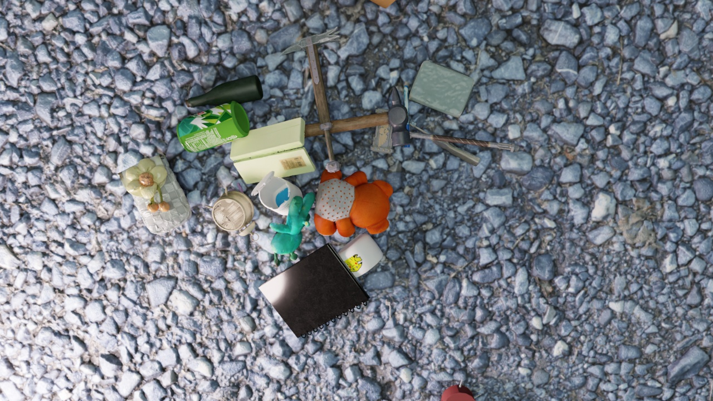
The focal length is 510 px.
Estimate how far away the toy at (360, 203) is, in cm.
117.5
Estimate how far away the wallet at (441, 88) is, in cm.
115.4
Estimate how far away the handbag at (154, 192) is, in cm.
116.5
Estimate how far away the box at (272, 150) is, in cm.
115.4
